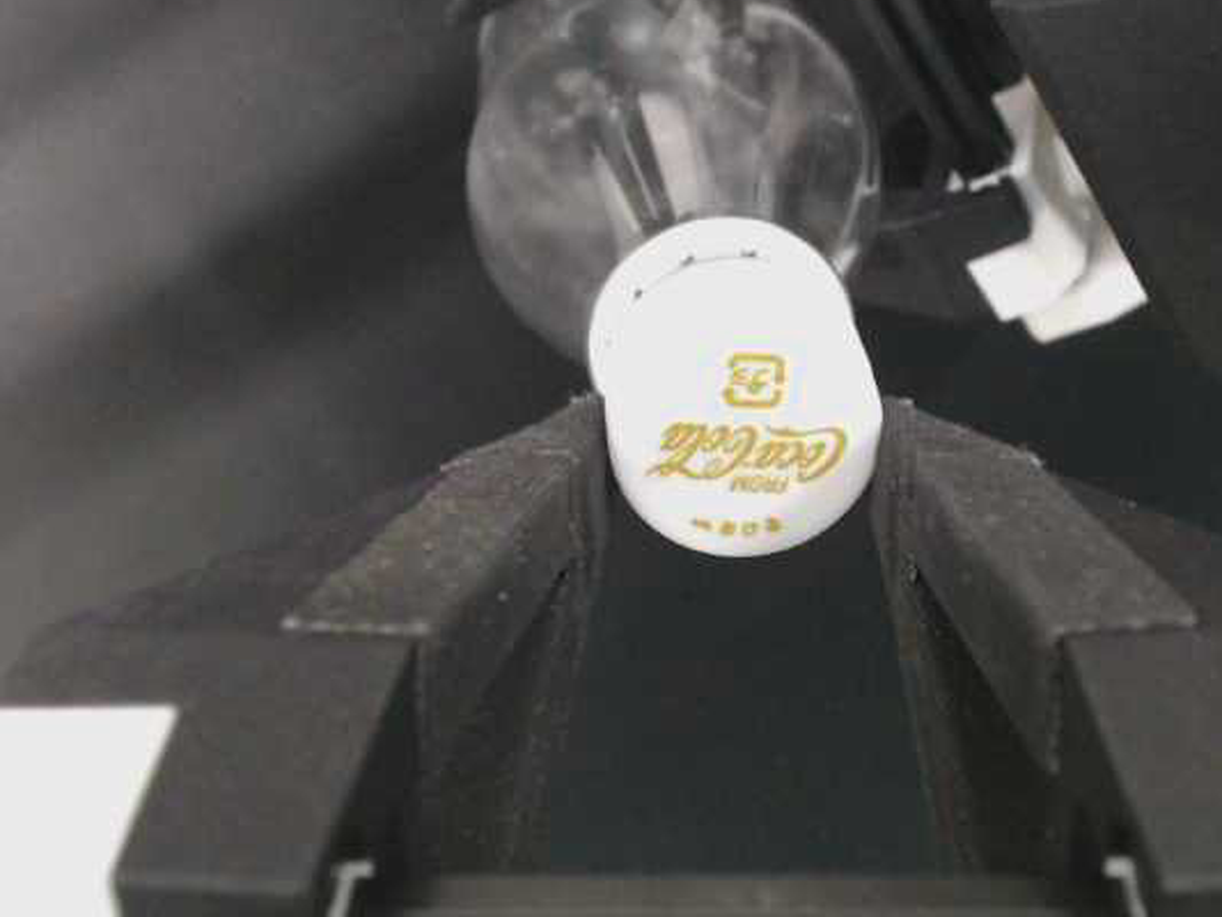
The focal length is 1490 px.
1. How wide is the white cap, so I know how far to open the claw? Give it in cm. No need to be exact. Return JSON.
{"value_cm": 3}
2. Between the white cap and the bottle, which is at greater depth? Return JSON.
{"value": "bottle"}
